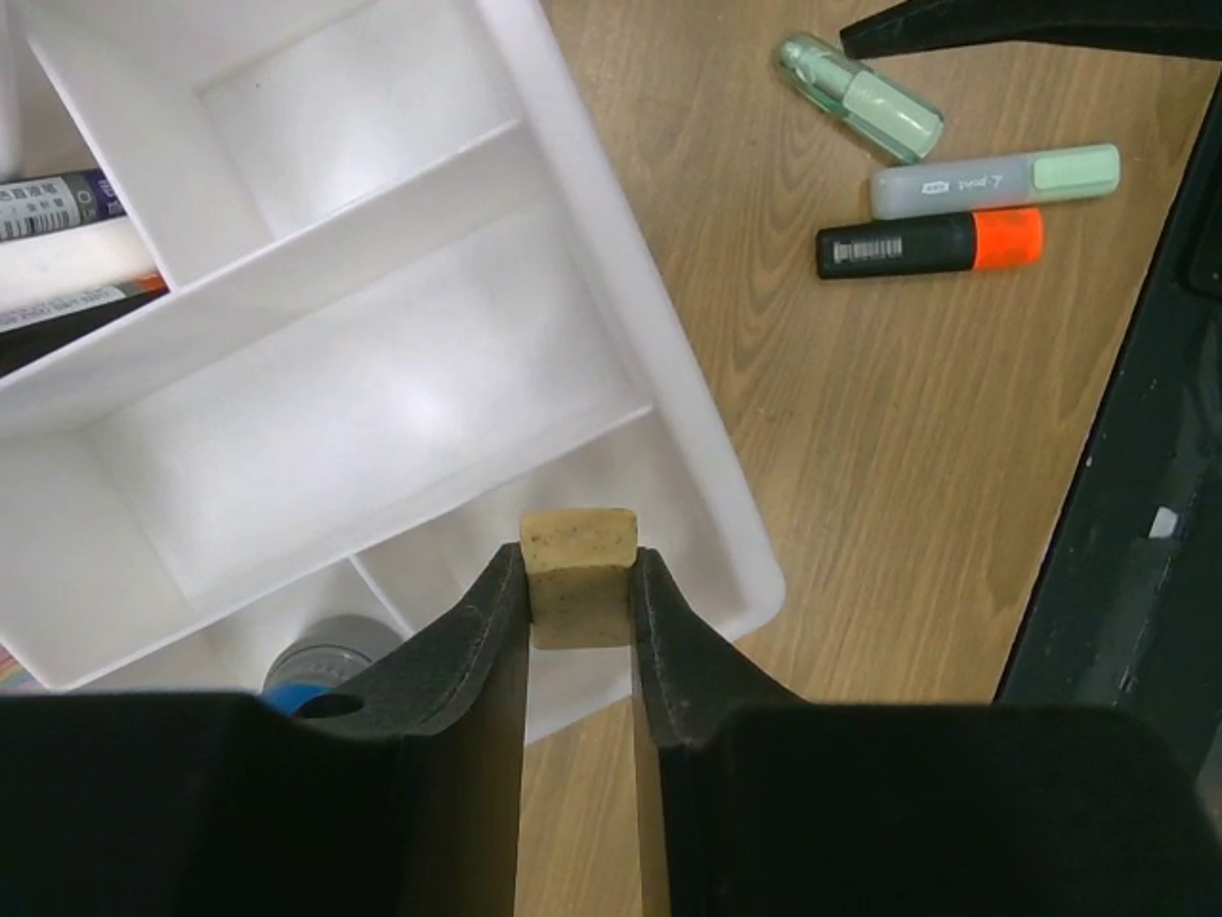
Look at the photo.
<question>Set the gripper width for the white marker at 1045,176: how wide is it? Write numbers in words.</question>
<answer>two centimetres</answer>
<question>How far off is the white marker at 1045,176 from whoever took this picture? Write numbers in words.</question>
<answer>thirty-five centimetres</answer>
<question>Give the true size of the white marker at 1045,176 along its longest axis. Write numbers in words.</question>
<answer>twelve centimetres</answer>
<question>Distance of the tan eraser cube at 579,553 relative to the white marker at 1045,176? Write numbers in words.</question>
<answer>thirty-four centimetres</answer>
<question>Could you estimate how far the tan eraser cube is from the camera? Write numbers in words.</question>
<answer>thirteen centimetres</answer>
